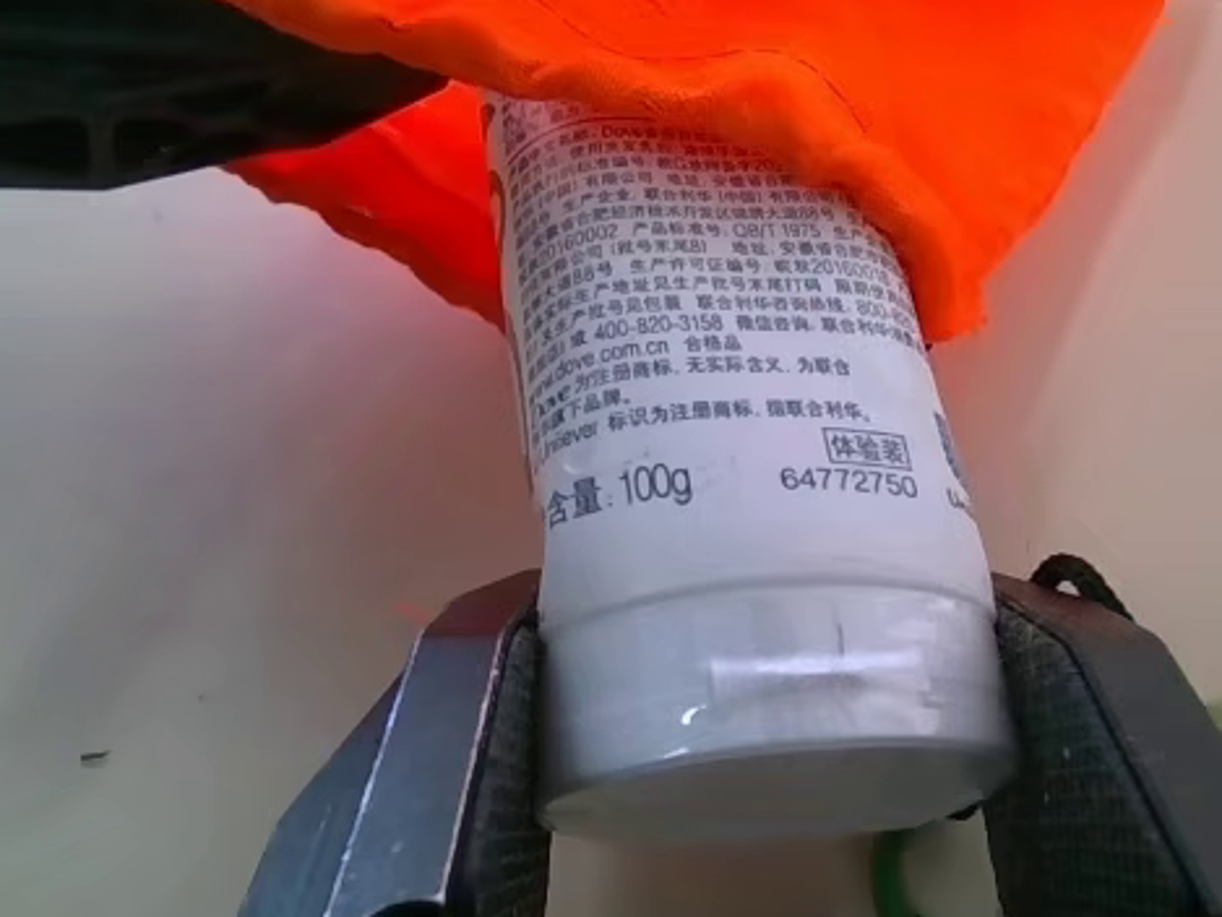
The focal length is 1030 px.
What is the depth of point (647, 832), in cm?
8.4
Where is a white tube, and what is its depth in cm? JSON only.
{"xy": [730, 457], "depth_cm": 7.6}
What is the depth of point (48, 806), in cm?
11.3
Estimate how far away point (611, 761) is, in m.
0.07
